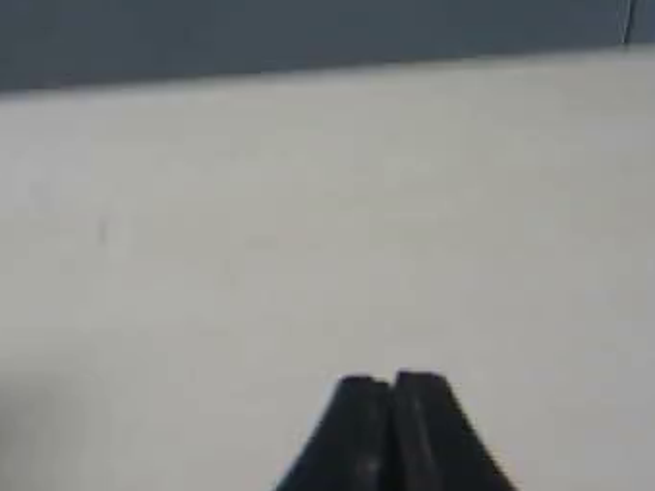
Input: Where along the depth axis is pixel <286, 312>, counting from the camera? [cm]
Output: Depth: 46.1 cm.
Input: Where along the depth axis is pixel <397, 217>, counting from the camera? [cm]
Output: Depth: 52.5 cm.
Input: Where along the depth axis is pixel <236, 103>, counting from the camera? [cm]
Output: Depth: 65.1 cm.
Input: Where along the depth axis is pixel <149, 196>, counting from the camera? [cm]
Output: Depth: 55.5 cm.
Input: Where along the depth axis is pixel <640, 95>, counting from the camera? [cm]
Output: Depth: 63.8 cm.
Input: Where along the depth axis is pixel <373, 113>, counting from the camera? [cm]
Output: Depth: 63.2 cm.
